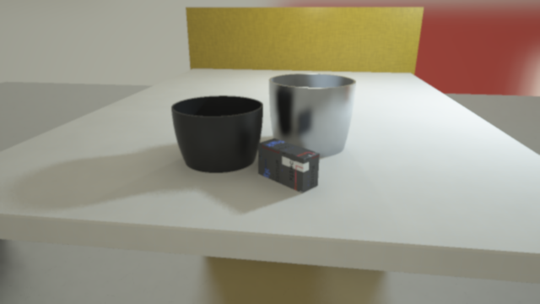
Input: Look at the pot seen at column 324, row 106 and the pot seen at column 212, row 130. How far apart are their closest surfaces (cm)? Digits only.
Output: 2
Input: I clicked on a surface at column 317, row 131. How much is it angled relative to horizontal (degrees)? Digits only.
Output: 84
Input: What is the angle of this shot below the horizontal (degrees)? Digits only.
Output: 21
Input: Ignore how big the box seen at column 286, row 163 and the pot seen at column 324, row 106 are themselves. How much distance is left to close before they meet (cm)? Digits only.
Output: 5
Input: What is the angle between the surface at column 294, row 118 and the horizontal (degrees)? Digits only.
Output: 86
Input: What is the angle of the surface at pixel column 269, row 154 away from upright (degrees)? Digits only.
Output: 0
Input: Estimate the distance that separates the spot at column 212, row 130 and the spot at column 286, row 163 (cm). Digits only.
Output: 9
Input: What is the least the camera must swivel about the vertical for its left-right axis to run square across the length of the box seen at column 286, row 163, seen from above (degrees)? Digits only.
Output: 44
